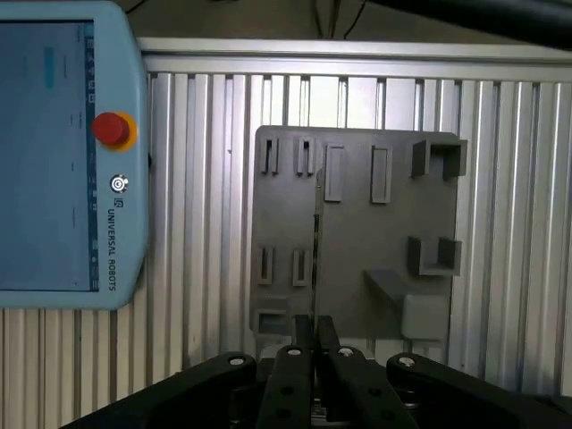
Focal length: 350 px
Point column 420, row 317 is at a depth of 22.5 centimeters.
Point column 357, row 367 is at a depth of 9.9 centimeters.
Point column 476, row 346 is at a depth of 37.0 centimeters.
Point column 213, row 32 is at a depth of 121.5 centimeters.
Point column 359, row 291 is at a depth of 36.4 centimeters.
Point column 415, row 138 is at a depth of 35.7 centimeters.
